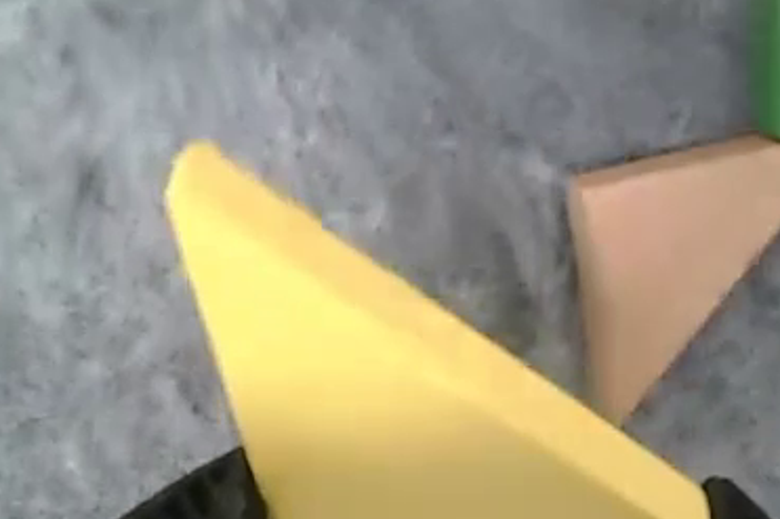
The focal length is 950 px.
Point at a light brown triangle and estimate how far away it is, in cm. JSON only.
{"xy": [669, 227], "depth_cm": 12.0}
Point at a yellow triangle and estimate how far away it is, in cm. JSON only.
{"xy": [450, 501], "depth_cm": 11.1}
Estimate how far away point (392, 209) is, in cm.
12.6
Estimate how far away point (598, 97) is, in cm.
12.0
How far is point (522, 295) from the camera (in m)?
0.130
